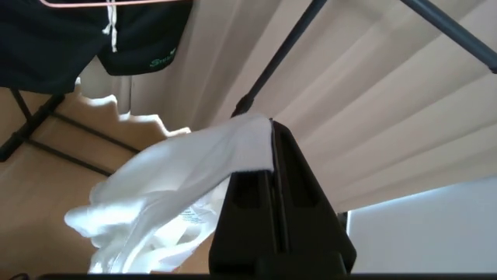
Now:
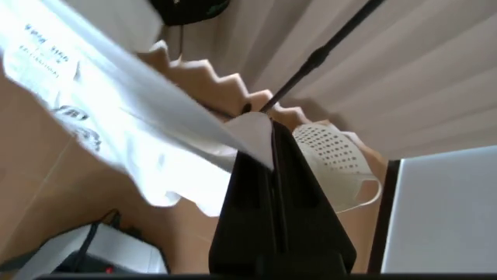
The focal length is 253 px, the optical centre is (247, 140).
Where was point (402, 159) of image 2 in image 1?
[349, 211]
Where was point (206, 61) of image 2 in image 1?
[155, 116]
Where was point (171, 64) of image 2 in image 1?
[120, 117]
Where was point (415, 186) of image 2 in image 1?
[364, 236]
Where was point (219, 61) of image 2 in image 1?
[168, 114]
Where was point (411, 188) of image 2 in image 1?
[360, 239]
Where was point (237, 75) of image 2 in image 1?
[187, 128]
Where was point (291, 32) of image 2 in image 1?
[232, 88]
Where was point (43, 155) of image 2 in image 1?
out of view
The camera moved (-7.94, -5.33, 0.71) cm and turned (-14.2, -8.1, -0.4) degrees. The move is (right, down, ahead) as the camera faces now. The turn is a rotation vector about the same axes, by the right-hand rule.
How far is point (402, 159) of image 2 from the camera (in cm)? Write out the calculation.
Same point in image 1: (349, 211)
Lens distortion: small
Without the rotation = (349, 211) rotated by (14.2, 8.1, 0.4) degrees = (388, 150)
Disparity in x = 388 - 402 = -14 px
Pixels from centre = 388 - 247 = 141 px
Depth = (focal length * move right - pixels from centre * move ahead) / disparity = (253 * (-7.94) - 141 * 0.71) / (-14) = (-2008.82 - 100.11) / (-14) = -2108.93 / (-14) = 150.6 cm
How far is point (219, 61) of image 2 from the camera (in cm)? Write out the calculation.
Same point in image 1: (168, 114)
Lens distortion: small
Without the rotation = (168, 114) rotated by (14.2, 8.1, 0.4) degrees = (203, 49)
Disparity in x = 203 - 219 = -16 px
Pixels from centre = 203 - 247 = -44 px
Depth = (focal length * move right - pixels from centre * move ahead) / disparity = (253 * (-7.94) - (-44) * 0.71) / (-16) = (-2008.82 - (-31.24)) / (-16) = -1977.58 / (-16) = 123.6 cm
